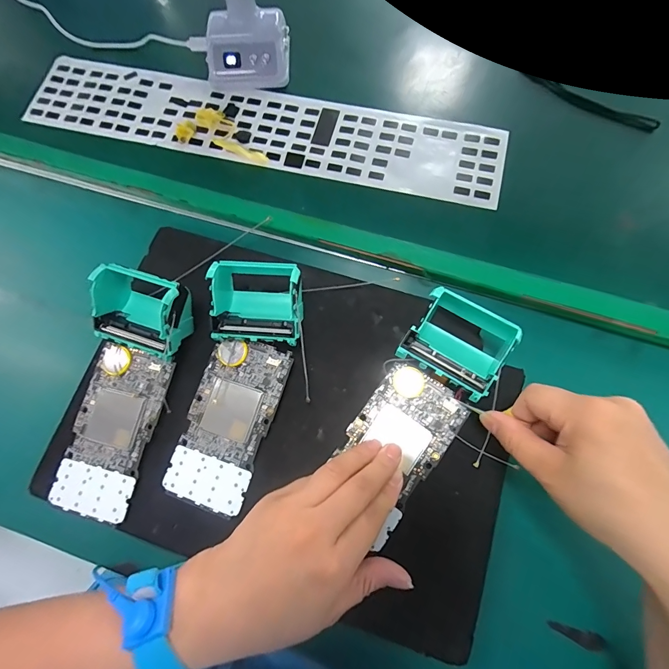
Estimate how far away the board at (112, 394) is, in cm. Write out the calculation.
Endpoints: (145, 272), (100, 521)
Actual size ≈ 19.1 cm
Size in the image = √((145 - 100)² + (521 - 272)²) = 253 px
Focal length ≈ 370 px
Distance from the camera = focal length · actual size / size in the image = 370 · 19.1 / 253 = 27.9 cm
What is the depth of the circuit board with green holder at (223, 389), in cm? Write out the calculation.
Endpoints: (264, 261), (210, 511)
Actual size ≈ 19.2 cm
Size in the image = √((264 - 210)² + (511 - 261)²) = 256 px
Distance from the camera = focal length · actual size / size in the image = 370 · 19.2 / 256 = 27.8 cm
